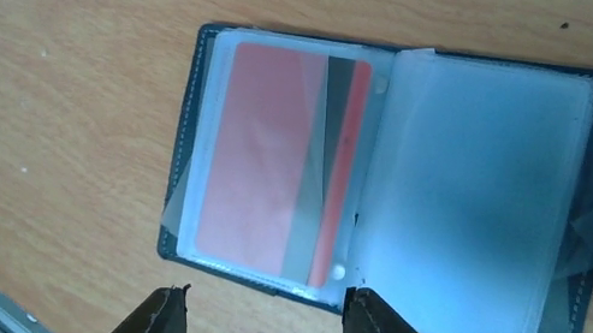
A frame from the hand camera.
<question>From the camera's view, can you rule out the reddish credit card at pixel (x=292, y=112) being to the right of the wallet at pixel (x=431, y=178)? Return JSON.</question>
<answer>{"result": "yes"}</answer>
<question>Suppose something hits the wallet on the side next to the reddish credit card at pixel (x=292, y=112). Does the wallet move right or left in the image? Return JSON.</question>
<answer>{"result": "right"}</answer>
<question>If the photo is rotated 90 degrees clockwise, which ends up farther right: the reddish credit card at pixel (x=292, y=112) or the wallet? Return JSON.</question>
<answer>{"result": "the reddish credit card"}</answer>
